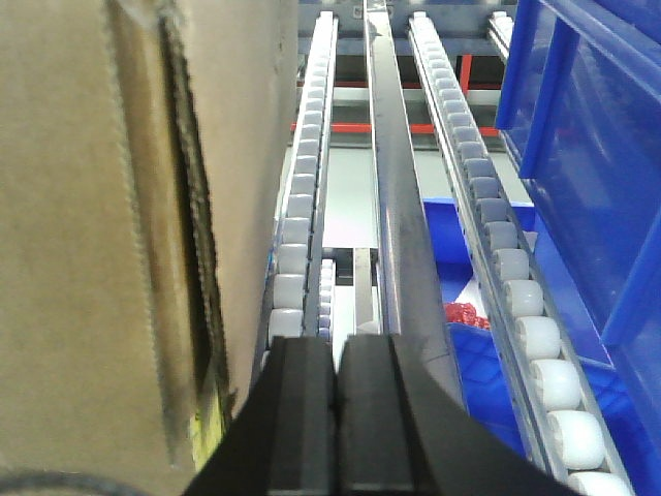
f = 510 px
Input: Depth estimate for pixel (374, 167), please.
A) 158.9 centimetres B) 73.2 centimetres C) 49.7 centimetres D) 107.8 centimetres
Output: C
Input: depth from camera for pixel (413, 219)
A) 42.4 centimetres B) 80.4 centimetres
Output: A
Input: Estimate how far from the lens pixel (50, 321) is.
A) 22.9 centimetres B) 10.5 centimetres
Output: B
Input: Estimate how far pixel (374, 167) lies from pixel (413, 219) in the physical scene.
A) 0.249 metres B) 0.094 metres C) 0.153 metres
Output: B
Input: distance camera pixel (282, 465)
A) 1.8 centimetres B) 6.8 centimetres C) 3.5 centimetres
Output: B
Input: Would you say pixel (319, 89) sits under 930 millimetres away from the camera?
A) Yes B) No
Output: A
